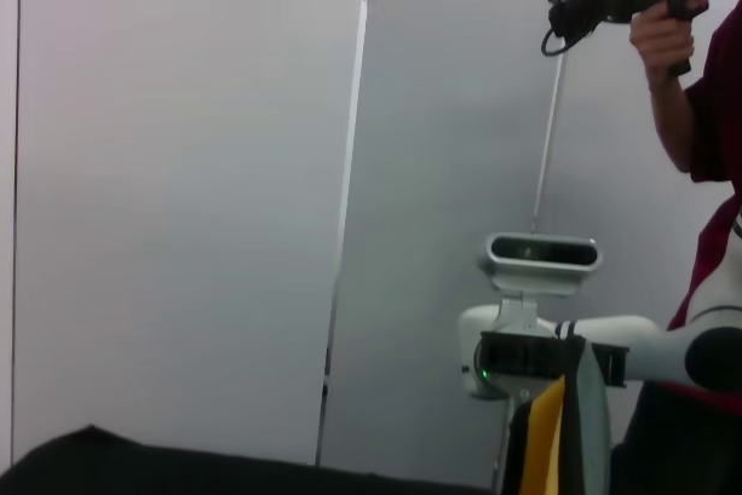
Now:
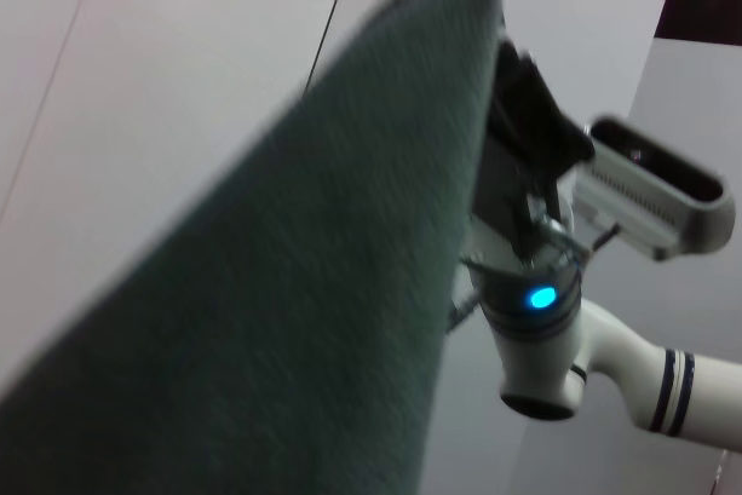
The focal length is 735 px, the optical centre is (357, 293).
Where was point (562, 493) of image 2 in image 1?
[404, 293]
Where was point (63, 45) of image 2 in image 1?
out of view
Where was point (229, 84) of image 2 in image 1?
out of view
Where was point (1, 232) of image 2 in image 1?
out of view
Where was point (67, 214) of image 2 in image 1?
out of view
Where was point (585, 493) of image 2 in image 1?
[423, 287]
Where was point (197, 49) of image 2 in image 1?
out of view
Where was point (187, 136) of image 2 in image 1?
out of view
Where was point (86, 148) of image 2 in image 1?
out of view
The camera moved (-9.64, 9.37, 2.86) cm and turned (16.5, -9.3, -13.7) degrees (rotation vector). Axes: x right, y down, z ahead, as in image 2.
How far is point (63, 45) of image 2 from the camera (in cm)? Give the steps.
In image 1: out of view, so can't triangulate
Estimated depth ≈ 56.7 cm
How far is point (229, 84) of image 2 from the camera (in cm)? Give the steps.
In image 1: out of view, so can't triangulate
Estimated depth ≈ 78.3 cm
